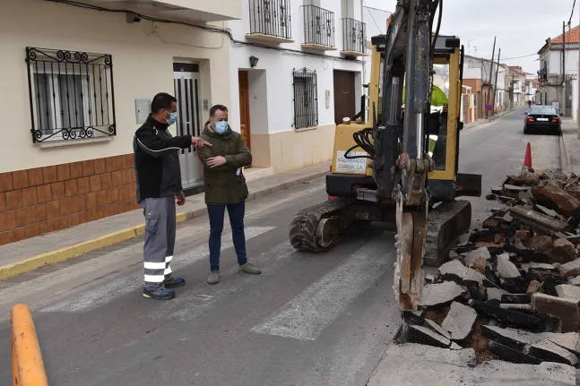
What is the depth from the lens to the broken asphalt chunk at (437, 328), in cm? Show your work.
Opposite edges: (424, 320), (450, 337)
Actual size across the line of sight ≈ 25.2 cm
Size in the image = √((450 − 424)² + (337 − 320)²) = 31 px
Focal length ≈ 560 px
Depth = focal length × actual size ÷ size in the image = 560 × 25.2 ÷ 31 = 455.2 cm
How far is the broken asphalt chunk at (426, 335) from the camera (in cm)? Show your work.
Opposite edges: (407, 333), (450, 341)
Actual size across the line of sight ≈ 34.5 cm
Size in the image = √((450 − 407)² + (341 − 333)²) = 44 px
Depth = focal length × actual size ÷ size in the image = 560 × 34.5 ÷ 44 = 439.1 cm
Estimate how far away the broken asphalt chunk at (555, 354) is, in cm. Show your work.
Opposite edges: (531, 343), (575, 365)
Actual size across the line of sight ≈ 35.8 cm
Size in the image = √((575 − 531)² + (365 − 343)²) = 49 px
Depth = focal length × actual size ÷ size in the image = 560 × 35.8 ÷ 49 = 409.1 cm
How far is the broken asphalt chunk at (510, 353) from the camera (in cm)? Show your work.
Opposite edges: (487, 344), (539, 363)
Actual size across the line of sight ≈ 40.9 cm
Size in the image = √((539 − 487)² + (363 − 344)²) = 55 px
Depth = focal length × actual size ÷ size in the image = 560 × 40.9 ÷ 55 = 416.4 cm
